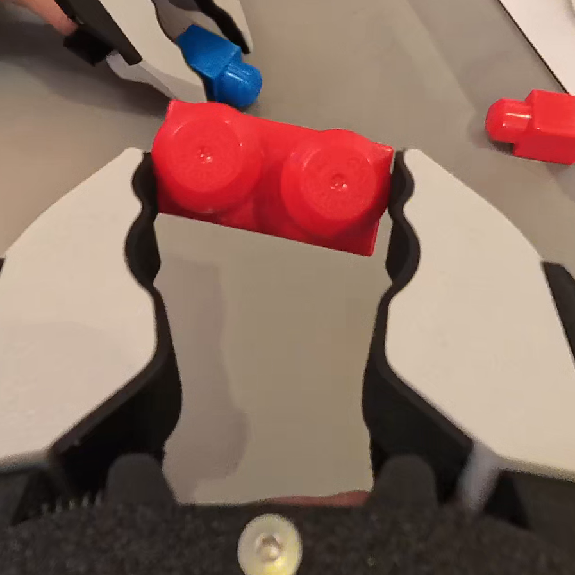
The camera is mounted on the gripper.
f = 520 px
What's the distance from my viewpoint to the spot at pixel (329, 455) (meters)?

Roughly 0.275 meters

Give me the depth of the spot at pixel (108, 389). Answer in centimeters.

Roughly 7.1 centimeters

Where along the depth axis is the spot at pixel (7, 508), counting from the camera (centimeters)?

Roughly 6.1 centimeters

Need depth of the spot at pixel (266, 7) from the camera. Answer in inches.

Roughly 13.9 inches

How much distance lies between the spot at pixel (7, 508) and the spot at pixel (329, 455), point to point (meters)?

Roughly 0.227 meters

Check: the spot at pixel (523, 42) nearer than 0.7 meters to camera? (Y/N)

Y

